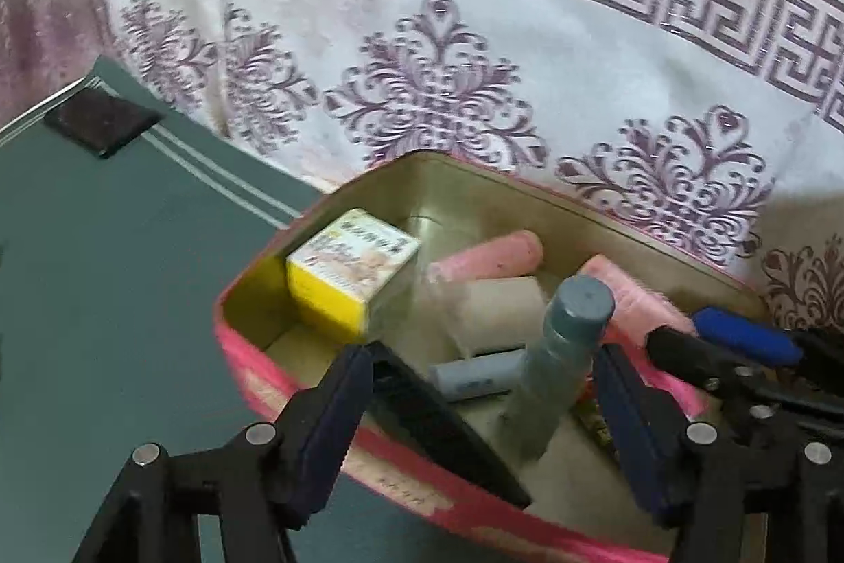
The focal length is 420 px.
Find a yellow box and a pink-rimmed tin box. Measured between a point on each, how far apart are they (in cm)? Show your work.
Yellow box: pixel (353, 268), depth: about 18.4 cm
Pink-rimmed tin box: pixel (406, 484), depth: about 12.7 cm
Gap in the image plane: about 7.8 cm
Depth gap = 18.4 - 12.7 = 5.7 cm
Distance = sqrt(gap in the image plane^2 + depth gap^2) = sqrt(7.8^2 + 5.7^2) = 9.7 cm
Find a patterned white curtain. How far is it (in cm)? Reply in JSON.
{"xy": [475, 30], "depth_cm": 20.3}
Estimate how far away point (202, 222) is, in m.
0.24
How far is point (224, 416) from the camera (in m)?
0.16
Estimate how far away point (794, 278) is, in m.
0.20
